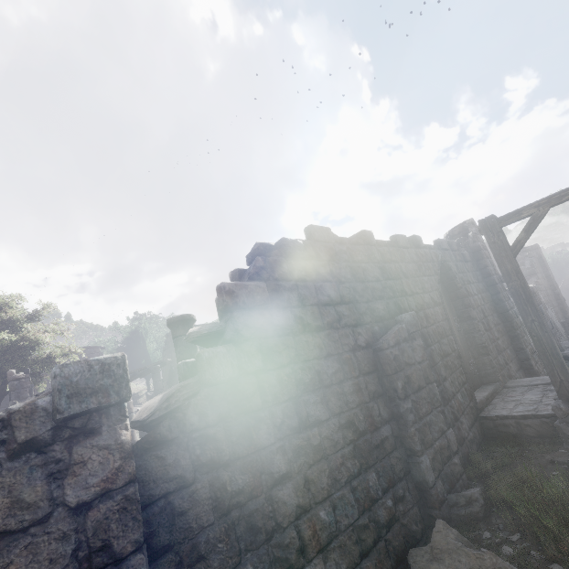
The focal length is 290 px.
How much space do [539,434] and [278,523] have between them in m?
6.70

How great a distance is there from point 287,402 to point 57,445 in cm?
239

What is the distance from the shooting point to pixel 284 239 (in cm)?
483

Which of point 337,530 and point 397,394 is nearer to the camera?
point 337,530

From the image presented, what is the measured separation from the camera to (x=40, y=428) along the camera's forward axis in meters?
2.03

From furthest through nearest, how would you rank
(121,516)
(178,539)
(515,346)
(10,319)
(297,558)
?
(10,319)
(515,346)
(297,558)
(178,539)
(121,516)

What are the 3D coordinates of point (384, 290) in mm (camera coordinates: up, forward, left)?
(-137, 6184, -2125)

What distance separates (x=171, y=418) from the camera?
2.84 metres

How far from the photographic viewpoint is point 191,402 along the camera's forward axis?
3013 millimetres

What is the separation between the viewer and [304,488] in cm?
346

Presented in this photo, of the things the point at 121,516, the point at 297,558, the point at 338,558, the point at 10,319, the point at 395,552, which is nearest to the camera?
the point at 121,516

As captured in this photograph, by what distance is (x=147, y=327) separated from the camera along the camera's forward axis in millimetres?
33210

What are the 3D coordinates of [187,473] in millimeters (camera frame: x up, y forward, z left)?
(-1796, 2762, 914)

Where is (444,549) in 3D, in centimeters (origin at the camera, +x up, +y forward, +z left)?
(-346, 377, -208)

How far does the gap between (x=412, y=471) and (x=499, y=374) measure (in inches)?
247

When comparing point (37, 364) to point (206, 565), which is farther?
point (37, 364)

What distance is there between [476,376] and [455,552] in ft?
20.3

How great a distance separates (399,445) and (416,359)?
1605 mm

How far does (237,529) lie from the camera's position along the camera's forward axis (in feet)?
9.36

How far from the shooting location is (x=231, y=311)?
3810 millimetres

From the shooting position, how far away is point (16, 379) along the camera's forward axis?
39.6ft

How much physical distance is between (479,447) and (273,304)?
20.8ft

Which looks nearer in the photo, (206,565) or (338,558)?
(206,565)
